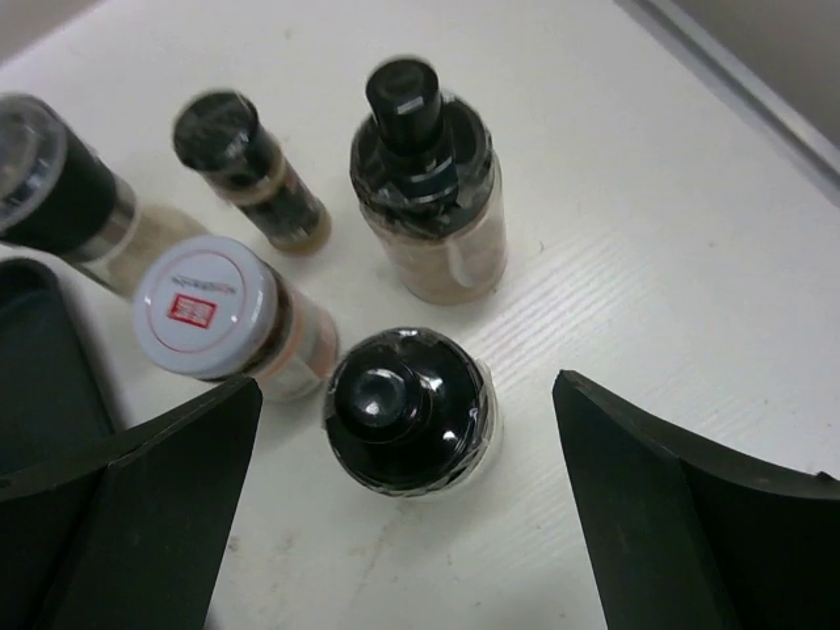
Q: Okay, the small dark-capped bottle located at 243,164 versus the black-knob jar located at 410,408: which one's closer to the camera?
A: black-knob jar
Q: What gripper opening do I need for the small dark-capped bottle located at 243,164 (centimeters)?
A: 3.5
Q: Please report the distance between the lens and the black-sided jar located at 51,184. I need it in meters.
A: 0.202
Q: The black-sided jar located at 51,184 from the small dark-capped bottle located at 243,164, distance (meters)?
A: 0.074
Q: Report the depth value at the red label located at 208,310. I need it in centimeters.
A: 20.9
